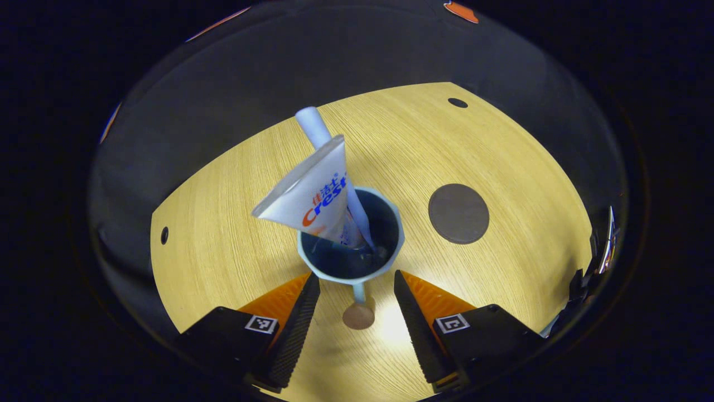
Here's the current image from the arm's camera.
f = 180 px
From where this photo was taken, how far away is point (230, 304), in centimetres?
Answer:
20.0 centimetres
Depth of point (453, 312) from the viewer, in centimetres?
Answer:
7.6 centimetres
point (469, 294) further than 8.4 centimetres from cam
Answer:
yes
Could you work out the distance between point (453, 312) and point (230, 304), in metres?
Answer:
0.324 metres
